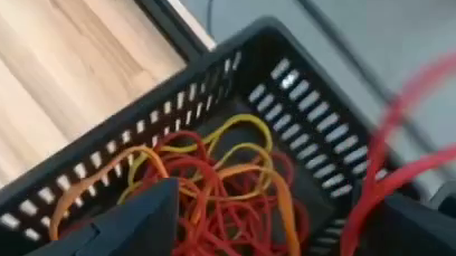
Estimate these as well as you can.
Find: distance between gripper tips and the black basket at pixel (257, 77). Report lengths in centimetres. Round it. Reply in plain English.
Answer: Close to 9 cm.
